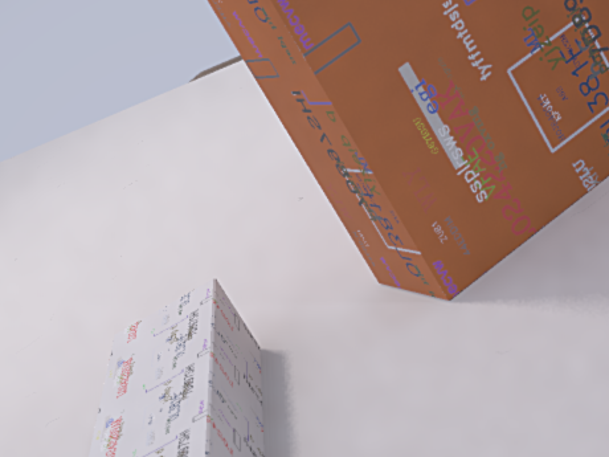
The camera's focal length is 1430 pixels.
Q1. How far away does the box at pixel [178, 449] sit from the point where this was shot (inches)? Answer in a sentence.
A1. From the viewpoint of this photo, the box at pixel [178, 449] is 17 inches away.

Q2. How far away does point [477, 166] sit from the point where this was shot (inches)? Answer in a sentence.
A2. From the viewpoint of this photo, point [477, 166] is 20 inches away.

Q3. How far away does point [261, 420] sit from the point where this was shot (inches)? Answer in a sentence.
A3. From the viewpoint of this photo, point [261, 420] is 20 inches away.

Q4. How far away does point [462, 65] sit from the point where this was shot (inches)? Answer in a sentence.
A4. From the viewpoint of this photo, point [462, 65] is 20 inches away.

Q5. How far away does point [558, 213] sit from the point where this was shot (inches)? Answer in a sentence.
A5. From the viewpoint of this photo, point [558, 213] is 21 inches away.

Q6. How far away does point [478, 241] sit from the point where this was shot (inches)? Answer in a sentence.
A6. From the viewpoint of this photo, point [478, 241] is 20 inches away.

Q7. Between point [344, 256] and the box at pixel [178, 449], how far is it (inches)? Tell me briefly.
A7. Straight-line distance, the box at pixel [178, 449] to point [344, 256]: 8 inches.

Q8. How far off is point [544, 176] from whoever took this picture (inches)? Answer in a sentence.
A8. Looking through the camera, point [544, 176] is about 21 inches away.

